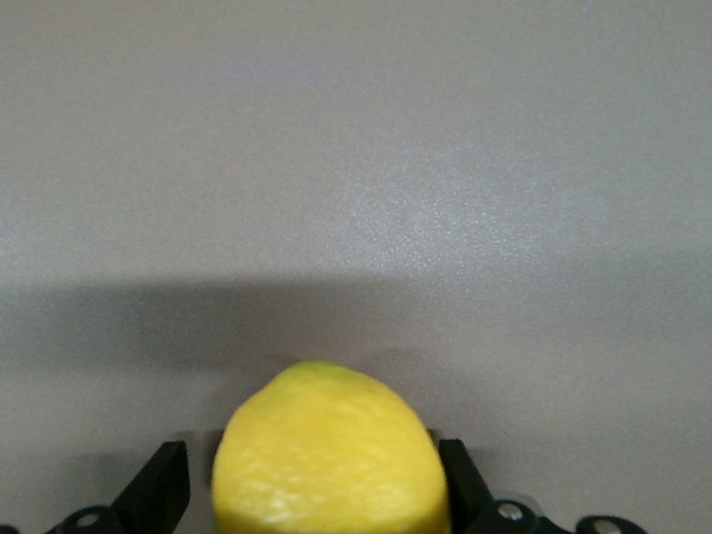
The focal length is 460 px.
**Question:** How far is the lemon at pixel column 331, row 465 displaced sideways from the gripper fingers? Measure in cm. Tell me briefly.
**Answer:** About 0.7cm right.

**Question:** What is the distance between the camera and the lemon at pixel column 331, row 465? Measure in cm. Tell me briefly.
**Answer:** Depth: 10.8cm.

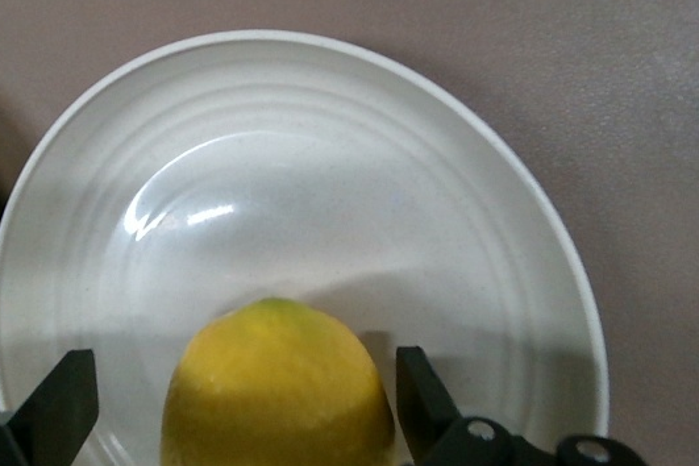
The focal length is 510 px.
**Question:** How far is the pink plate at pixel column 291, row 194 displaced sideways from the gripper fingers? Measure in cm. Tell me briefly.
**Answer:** About 1.4cm right.

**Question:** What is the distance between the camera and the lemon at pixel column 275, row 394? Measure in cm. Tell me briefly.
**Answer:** Depth: 12.5cm.

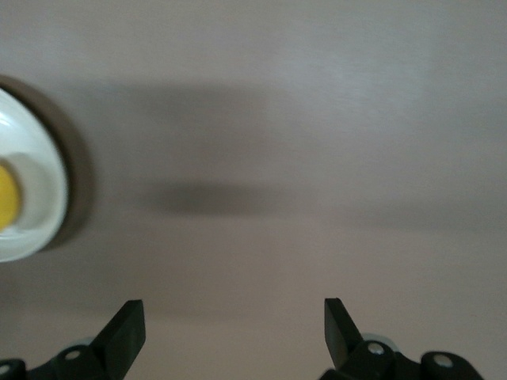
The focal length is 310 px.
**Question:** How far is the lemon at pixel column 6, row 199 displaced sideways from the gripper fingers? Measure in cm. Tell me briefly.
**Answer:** About 23.7cm left.

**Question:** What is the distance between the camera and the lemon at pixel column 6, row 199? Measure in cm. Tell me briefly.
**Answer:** Depth: 30.4cm.

